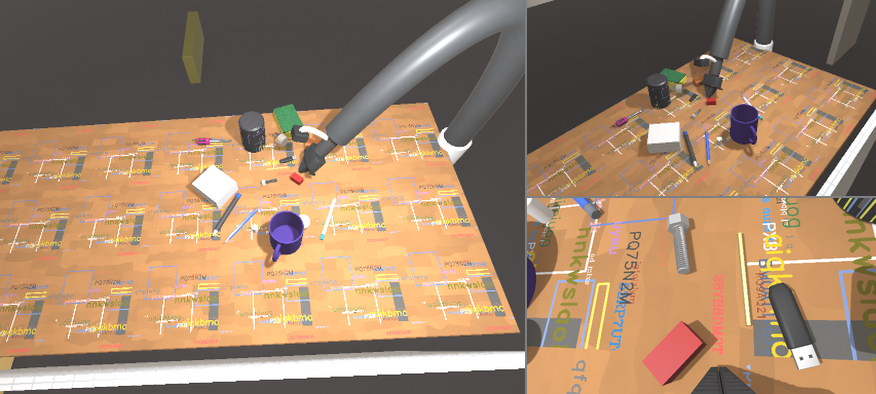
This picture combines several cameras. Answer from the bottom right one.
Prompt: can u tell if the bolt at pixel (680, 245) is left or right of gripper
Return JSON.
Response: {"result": "left"}

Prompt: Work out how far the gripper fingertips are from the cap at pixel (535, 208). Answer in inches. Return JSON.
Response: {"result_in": 8.5}

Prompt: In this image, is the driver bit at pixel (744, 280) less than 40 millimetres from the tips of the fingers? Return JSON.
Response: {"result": false}

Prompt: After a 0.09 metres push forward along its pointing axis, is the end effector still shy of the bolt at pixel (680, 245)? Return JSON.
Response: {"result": false}

